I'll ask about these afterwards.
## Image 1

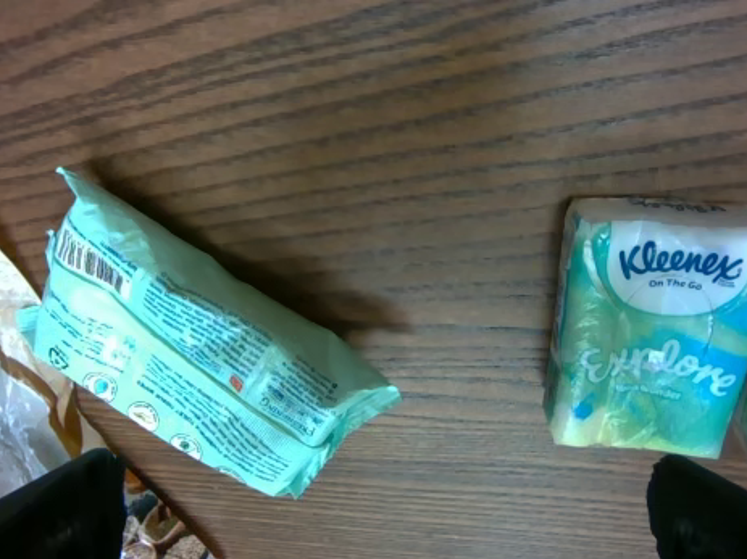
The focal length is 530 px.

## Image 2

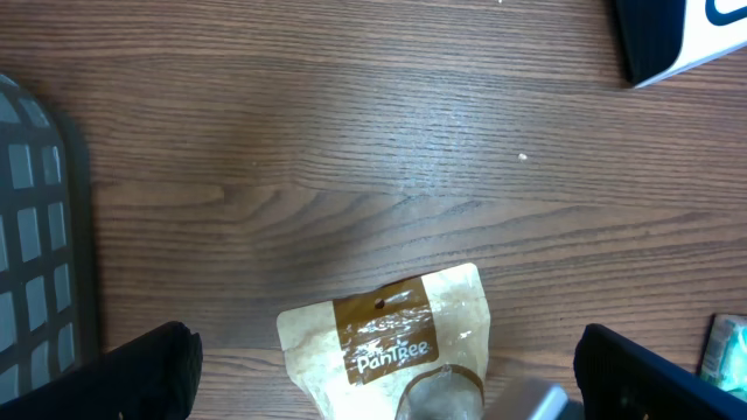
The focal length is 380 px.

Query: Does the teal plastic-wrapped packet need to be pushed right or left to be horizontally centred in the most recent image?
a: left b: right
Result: a
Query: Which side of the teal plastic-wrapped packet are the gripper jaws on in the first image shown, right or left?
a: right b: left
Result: a
